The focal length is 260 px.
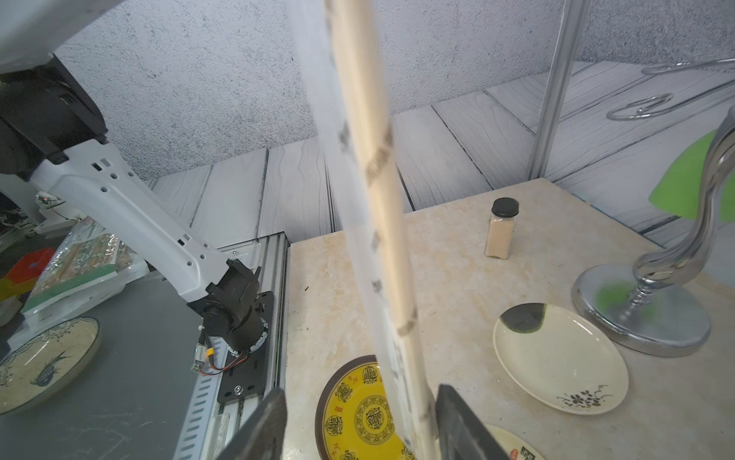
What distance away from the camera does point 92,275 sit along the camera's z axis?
53.0 centimetres

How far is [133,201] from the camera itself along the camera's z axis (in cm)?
28.1

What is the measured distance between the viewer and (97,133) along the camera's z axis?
25.9 cm

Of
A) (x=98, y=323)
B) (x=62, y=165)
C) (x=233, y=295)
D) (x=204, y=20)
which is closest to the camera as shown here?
(x=62, y=165)

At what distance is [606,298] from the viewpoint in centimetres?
38.9

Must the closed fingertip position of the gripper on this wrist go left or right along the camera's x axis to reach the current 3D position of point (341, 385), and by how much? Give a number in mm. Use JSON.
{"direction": "left", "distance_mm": 31}

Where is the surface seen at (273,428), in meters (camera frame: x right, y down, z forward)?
(-0.027, 0.052, 0.079)

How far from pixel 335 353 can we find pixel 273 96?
466 millimetres

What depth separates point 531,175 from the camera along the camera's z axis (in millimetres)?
710

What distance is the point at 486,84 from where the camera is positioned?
57.6cm

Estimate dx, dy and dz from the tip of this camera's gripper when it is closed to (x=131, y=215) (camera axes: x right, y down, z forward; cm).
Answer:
(-25.5, -8.0, 18.7)

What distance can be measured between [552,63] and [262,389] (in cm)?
82.9

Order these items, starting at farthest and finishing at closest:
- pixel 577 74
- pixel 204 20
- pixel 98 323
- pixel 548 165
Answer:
pixel 548 165
pixel 577 74
pixel 98 323
pixel 204 20

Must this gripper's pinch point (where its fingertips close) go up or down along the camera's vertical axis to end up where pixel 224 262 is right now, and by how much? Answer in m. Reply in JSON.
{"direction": "up", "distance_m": 0.026}

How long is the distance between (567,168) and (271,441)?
2.629 feet

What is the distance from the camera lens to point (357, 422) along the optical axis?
336 mm

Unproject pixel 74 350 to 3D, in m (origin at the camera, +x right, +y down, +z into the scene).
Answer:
(-0.546, 0.185, 0.486)

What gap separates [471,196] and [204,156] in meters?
0.636

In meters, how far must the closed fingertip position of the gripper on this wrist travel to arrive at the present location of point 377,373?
0.309

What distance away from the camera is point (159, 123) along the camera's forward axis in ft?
1.651

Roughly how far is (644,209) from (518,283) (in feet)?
0.989

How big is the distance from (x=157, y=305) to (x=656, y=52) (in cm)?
102.9

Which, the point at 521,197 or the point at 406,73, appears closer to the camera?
the point at 406,73

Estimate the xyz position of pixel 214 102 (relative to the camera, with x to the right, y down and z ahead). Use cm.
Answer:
(-28.6, -25.6, 49.8)

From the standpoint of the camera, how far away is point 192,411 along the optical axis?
381 millimetres

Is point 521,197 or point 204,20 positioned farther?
point 521,197

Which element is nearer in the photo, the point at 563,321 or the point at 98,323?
the point at 563,321
